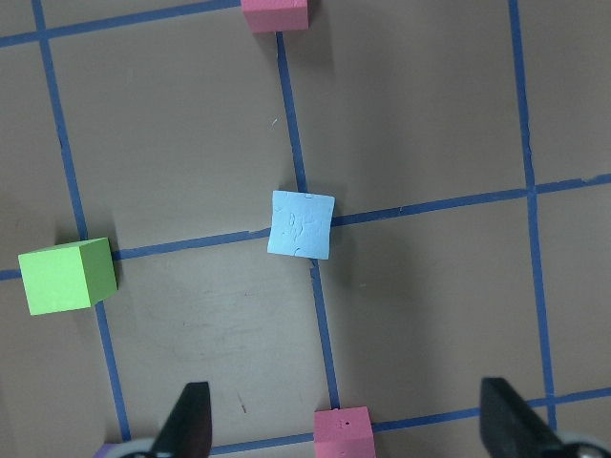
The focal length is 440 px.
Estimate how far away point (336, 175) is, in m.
0.47
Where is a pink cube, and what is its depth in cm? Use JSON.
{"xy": [342, 431], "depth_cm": 46.3}
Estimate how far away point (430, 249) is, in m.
0.47
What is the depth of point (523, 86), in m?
0.46
